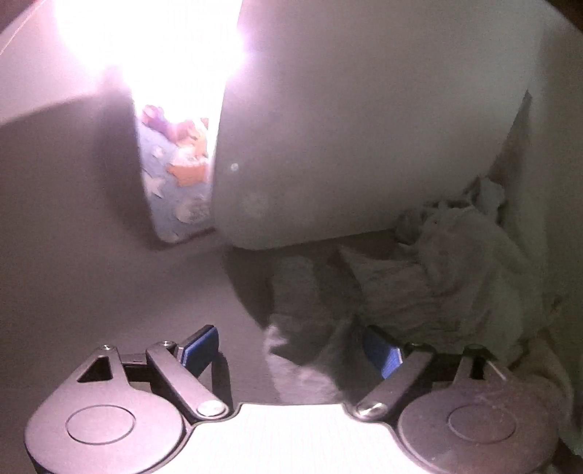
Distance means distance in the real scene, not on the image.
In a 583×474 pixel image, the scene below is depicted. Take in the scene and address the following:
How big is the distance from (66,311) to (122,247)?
60mm

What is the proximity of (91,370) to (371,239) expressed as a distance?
0.226 meters

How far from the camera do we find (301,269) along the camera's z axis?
7.49 inches

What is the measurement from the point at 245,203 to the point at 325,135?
7.2cm

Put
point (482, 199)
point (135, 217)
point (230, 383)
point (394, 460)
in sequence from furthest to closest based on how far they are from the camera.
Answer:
point (482, 199), point (135, 217), point (230, 383), point (394, 460)

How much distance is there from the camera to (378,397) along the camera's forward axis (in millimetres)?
64

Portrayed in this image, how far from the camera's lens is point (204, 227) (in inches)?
7.38

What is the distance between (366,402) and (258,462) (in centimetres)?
3.3

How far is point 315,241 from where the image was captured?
8.67 inches

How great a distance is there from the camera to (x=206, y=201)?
6.88 inches

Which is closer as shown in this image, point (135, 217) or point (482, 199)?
point (135, 217)

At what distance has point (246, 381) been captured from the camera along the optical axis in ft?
0.462

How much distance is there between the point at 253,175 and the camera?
17.3 cm

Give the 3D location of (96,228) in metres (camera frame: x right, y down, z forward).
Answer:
(-0.138, -0.022, 0.159)

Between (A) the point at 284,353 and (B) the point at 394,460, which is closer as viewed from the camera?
(B) the point at 394,460

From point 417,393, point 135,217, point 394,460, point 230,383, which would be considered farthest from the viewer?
point 135,217

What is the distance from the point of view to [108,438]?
0.041 meters

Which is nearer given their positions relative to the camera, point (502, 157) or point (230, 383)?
point (230, 383)

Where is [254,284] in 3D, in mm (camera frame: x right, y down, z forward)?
(-24, 16, 179)

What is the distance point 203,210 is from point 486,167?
1.066 feet

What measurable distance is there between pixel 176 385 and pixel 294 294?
11.5 cm

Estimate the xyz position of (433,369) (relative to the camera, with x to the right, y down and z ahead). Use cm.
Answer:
(4.8, 3.6, 7.7)

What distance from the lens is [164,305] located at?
0.152 meters
